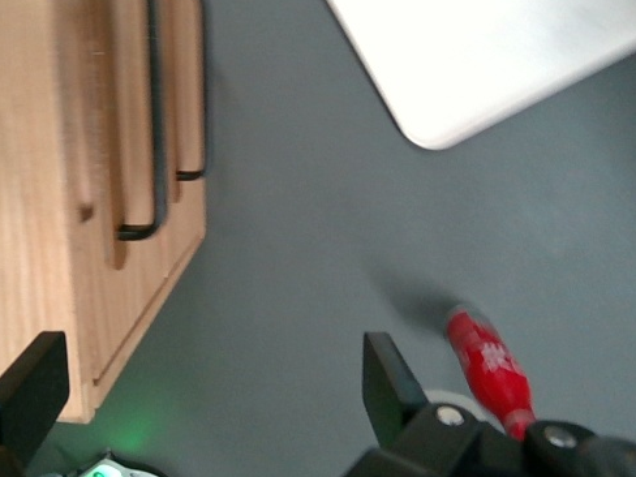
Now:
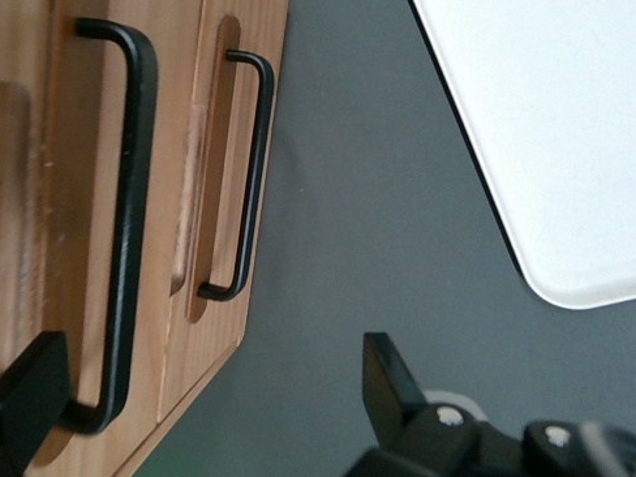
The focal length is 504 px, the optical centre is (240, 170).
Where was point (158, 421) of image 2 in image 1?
[165, 277]
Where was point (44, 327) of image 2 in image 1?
[110, 164]
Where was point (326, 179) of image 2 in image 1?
[250, 89]
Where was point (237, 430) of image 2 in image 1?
[213, 309]
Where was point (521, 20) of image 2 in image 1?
out of view
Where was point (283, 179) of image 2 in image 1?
[216, 96]
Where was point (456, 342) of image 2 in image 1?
[365, 193]
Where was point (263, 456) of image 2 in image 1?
[237, 323]
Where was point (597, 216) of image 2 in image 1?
[442, 80]
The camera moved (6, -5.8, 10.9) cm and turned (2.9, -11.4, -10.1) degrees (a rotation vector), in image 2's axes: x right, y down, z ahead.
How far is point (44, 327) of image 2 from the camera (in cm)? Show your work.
Match in image 1: (110, 164)
Lens distortion: small
Corrected for the turn = (110, 164) rotated by (-2.9, 11.4, 10.1) degrees = (213, 176)
Disparity in x = 213 - 44 = 169 px
Pixels from centre = 213 - 240 = -27 px
Depth = (focal length * move right - pixels from centre * move ahead) / disparity = (504 * 6 - (-27) * 10.9) / 169 = (3024 - (-294.3)) / 169 = 3318.3 / 169 = 19.6 cm
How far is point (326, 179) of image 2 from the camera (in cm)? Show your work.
Match in image 1: (250, 89)
Lens distortion: small
Corrected for the turn = (250, 89) rotated by (-2.9, 11.4, 10.1) degrees = (363, 125)
Disparity in y = 125 - 179 = -54 px
Pixels from centre = 125 - 170 = -45 px
Depth = (focal length * move down - pixels from centre * move ahead) / disparity = (504 * (-5.8) - (-45) * 10.9) / (-54) = (-2923.2 - (-490.5)) / (-54) = -2432.7 / (-54) = 45.0 cm
